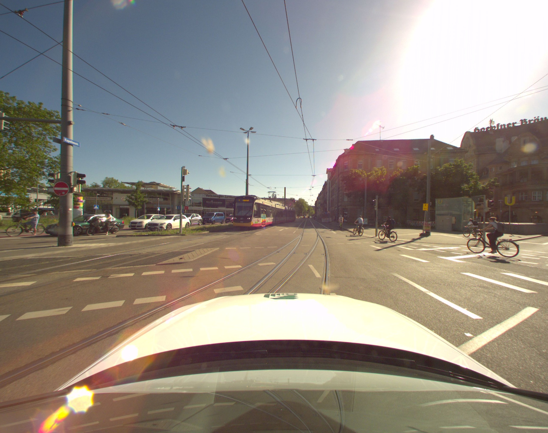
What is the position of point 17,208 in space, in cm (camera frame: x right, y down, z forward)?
(-3713, -89, 2924)

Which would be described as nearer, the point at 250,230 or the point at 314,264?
the point at 314,264

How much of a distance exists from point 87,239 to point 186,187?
21.3 feet

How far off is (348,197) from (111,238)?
35.9 metres

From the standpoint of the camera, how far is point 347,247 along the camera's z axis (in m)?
10.7

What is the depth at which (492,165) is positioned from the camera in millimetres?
47806

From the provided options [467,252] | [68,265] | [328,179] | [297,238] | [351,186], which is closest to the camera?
[68,265]

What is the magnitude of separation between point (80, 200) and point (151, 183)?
34.0 m

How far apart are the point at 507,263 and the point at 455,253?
7.63ft

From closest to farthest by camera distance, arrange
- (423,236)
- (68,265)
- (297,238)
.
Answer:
1. (68,265)
2. (297,238)
3. (423,236)

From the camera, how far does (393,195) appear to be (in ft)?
128

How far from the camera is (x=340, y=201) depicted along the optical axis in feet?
157

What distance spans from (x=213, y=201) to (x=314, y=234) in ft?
149

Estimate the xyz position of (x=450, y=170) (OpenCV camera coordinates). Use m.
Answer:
(28.25, -7.22, 33.61)

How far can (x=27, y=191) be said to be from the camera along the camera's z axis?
31.0m

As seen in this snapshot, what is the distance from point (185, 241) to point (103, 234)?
606cm

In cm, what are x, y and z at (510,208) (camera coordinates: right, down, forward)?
(4921, -133, 4329)

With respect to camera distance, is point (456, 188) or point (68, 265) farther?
point (456, 188)

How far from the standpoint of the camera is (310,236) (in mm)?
16919

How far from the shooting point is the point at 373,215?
148 ft

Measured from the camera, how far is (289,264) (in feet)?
22.8

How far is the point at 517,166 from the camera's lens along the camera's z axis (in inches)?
1772

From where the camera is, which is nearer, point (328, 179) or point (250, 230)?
point (250, 230)
